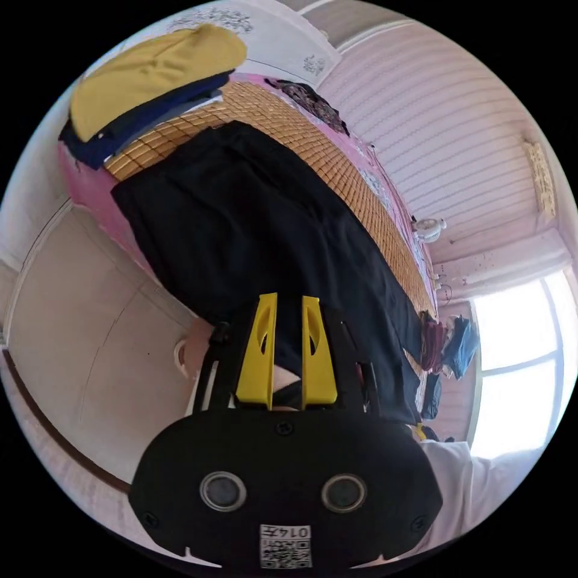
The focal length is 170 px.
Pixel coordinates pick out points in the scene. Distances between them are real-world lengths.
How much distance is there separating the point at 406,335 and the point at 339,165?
28.78 inches

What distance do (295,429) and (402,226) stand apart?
1317 mm

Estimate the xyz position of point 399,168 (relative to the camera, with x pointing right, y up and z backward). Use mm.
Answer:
(1223, 1408, -1350)

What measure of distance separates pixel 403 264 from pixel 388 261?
0.223 meters

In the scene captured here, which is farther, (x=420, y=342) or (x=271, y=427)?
(x=420, y=342)

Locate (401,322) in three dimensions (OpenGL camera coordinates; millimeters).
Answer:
(418, -105, -552)

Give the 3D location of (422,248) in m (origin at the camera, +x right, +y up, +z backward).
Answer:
(1.344, 0.469, -1.383)

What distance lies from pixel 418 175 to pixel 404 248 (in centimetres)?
139.9

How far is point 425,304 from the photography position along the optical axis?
3.155ft

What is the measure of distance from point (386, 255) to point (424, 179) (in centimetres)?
173.9

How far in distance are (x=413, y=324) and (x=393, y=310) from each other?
0.934 feet

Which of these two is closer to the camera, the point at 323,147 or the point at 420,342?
the point at 323,147

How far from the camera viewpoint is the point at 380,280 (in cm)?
46.6

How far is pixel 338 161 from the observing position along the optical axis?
56.4cm

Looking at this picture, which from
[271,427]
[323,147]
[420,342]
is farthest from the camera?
[420,342]

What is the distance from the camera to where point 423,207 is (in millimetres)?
1543

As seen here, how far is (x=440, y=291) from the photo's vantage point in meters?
1.612

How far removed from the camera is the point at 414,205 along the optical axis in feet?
5.218

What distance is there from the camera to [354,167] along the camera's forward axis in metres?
0.684

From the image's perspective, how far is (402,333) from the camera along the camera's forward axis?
1.778 ft

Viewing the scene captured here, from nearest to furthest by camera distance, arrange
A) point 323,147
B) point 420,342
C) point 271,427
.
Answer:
point 271,427 < point 323,147 < point 420,342

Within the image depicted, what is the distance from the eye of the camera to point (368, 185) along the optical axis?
748 millimetres
